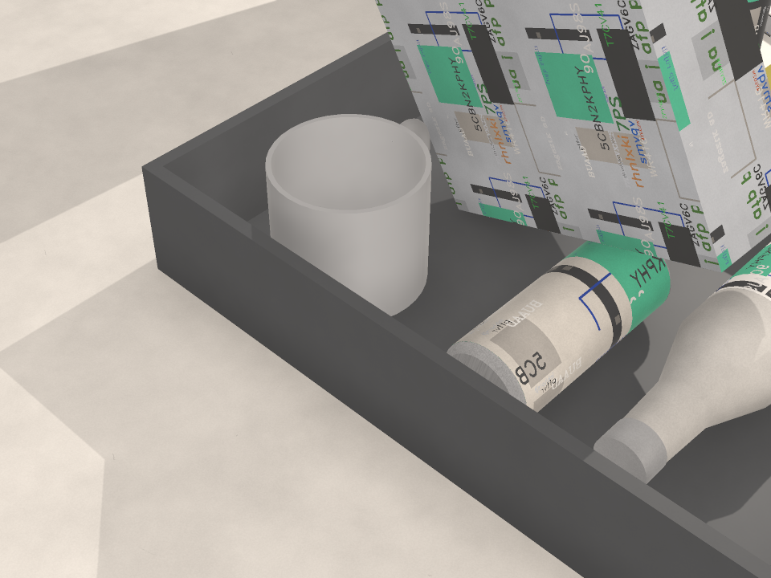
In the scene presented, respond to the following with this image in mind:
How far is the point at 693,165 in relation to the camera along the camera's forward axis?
0.570 metres

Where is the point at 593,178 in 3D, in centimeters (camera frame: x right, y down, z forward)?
(10.6, -5.6, 63.5)

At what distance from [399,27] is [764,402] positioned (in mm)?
286

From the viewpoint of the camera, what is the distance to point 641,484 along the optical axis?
1.708 feet

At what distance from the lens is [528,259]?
2.413 feet

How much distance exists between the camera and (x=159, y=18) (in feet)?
3.099

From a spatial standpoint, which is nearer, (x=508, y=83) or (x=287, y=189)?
(x=508, y=83)

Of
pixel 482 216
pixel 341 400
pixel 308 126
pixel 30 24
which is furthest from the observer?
pixel 30 24

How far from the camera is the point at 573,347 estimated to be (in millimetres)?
625

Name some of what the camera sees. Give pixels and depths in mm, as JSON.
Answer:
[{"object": "mug", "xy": [356, 180], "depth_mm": 735}]

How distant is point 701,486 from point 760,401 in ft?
0.169

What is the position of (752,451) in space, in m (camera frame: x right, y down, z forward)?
(0.185, 0.082, 0.628)

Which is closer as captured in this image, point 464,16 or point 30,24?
point 464,16

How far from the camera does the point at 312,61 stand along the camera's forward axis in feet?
2.955

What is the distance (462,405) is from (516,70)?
0.590 ft

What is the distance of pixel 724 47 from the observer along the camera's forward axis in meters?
0.566

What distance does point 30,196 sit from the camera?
78.3 cm

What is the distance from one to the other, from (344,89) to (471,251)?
0.130 meters
